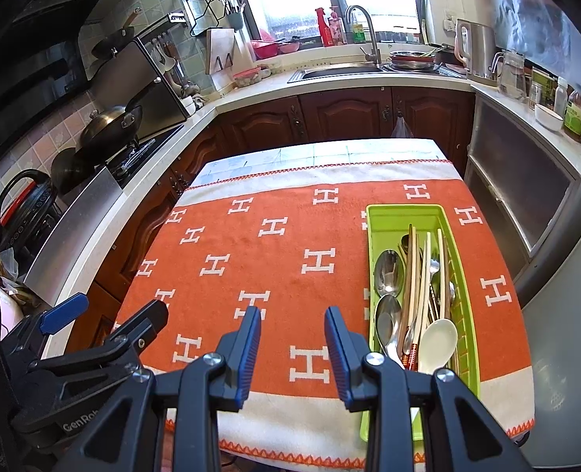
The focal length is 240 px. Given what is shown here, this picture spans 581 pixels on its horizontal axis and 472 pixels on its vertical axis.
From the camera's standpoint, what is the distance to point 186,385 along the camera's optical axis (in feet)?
0.194

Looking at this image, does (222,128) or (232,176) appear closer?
(232,176)

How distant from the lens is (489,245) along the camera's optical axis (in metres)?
0.283

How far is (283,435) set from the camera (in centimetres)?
19.1

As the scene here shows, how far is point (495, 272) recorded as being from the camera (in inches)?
9.86

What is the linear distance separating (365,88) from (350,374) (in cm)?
95.3

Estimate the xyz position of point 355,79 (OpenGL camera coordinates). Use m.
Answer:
(0.238, 0.583, -0.734)

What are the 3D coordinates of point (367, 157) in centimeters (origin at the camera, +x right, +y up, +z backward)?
(17.4, 18.1, -51.2)

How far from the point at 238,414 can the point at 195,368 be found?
0.721 feet

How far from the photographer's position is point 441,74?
0.717 meters

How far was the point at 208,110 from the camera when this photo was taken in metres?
0.863

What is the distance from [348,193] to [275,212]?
0.140 meters

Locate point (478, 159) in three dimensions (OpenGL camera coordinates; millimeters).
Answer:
(760, 325, -721)

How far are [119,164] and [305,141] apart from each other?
0.739 metres

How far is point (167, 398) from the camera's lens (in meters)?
0.058

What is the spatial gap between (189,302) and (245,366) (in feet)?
1.019

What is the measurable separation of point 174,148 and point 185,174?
0.342ft

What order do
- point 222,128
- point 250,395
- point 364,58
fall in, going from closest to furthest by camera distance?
point 250,395 < point 222,128 < point 364,58

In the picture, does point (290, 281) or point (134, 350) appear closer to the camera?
point (134, 350)

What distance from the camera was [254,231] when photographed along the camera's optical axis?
0.421 metres

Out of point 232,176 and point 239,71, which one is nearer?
point 232,176

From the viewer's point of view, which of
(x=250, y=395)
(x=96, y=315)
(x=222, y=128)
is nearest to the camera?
(x=250, y=395)

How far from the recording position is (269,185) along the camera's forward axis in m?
0.511
